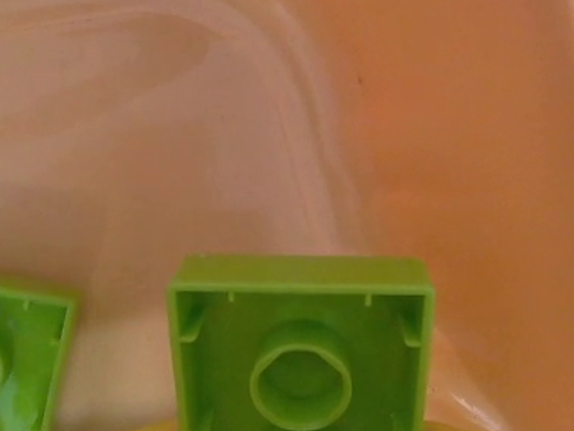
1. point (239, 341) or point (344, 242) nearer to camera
point (239, 341)
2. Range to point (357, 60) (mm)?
109 millimeters
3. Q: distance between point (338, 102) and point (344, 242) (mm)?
28 millimeters
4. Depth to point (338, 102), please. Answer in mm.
116 millimeters
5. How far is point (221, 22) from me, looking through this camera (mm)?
112 millimeters
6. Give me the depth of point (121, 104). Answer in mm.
111 millimeters
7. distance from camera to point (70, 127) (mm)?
109 millimeters
